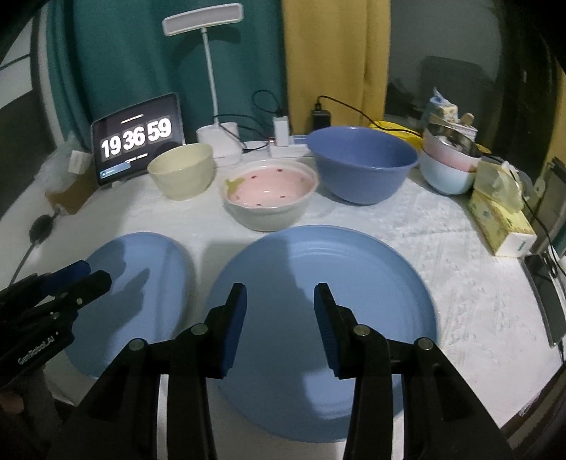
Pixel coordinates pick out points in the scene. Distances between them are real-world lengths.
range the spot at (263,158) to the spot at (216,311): 400mm
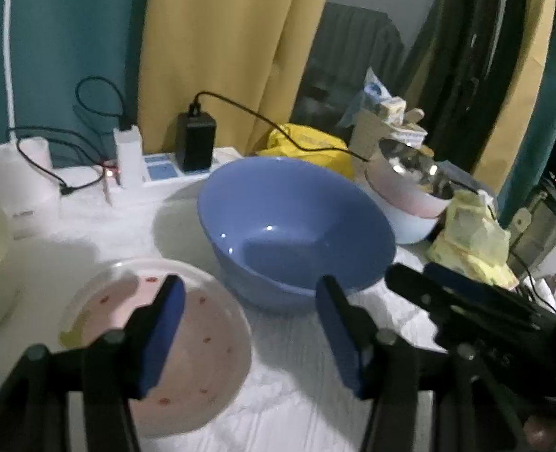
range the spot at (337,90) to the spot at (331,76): 54mm
